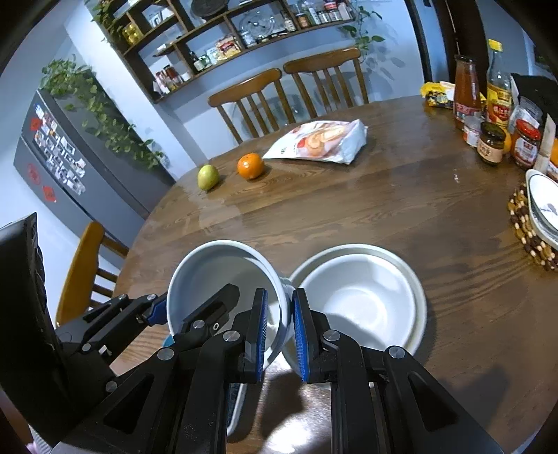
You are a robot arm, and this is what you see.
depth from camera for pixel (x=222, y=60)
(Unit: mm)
Depth: 847 mm.
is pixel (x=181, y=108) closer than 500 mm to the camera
no
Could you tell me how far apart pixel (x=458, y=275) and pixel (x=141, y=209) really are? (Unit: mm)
I get 1460 mm.
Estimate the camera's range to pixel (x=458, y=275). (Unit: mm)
Looks like 189 mm.
